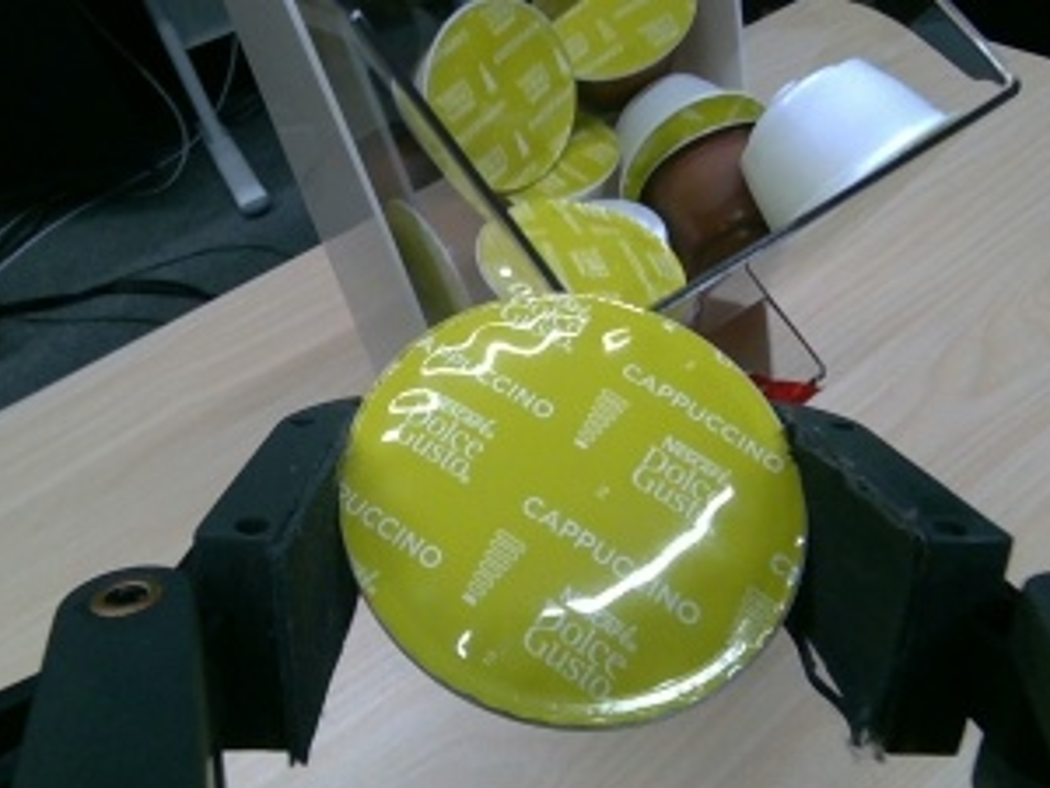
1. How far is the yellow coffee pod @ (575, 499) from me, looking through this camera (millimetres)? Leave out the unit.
83
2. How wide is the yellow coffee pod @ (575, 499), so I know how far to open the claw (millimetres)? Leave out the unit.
52
